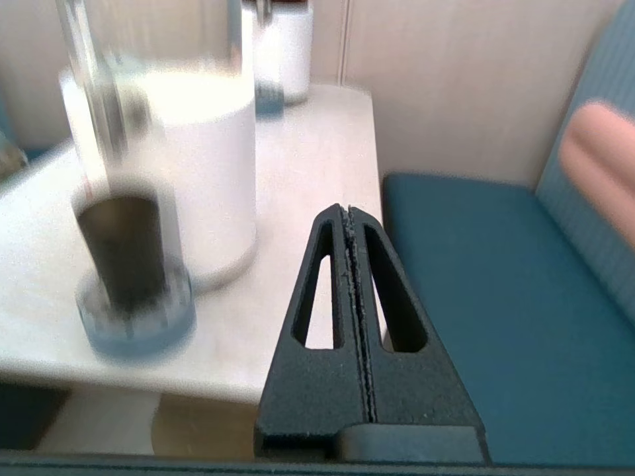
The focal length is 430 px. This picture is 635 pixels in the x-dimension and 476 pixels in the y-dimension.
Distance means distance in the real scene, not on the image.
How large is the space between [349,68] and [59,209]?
995 mm

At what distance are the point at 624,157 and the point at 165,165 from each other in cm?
104.7

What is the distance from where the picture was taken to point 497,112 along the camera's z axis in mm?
1457

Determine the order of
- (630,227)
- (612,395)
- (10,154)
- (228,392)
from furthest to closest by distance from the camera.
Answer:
(10,154), (630,227), (612,395), (228,392)

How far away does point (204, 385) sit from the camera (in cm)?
42.4

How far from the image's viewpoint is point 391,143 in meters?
1.522

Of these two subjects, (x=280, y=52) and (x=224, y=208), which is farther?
(x=280, y=52)

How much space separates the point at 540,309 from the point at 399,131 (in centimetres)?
81.6

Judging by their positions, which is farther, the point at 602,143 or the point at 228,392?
the point at 602,143

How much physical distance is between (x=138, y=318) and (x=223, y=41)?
3.812 feet

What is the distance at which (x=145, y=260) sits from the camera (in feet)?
1.354

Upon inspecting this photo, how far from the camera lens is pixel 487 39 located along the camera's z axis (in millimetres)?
1321

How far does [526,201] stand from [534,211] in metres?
0.060

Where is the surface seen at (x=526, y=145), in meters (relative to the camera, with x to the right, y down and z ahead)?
(0.746, -0.330, 1.530)

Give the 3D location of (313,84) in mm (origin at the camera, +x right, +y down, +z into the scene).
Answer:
(-13, -475, 1311)

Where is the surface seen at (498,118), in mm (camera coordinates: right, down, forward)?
(622, -411, 1472)

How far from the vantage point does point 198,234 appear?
0.494 meters

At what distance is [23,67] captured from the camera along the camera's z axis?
56.57 inches

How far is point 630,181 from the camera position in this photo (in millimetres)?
966

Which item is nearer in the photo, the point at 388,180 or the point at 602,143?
the point at 602,143

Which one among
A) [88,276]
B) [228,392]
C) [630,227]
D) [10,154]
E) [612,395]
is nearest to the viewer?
[228,392]

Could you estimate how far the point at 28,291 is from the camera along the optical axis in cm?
52.4

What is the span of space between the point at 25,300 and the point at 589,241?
1.275 metres
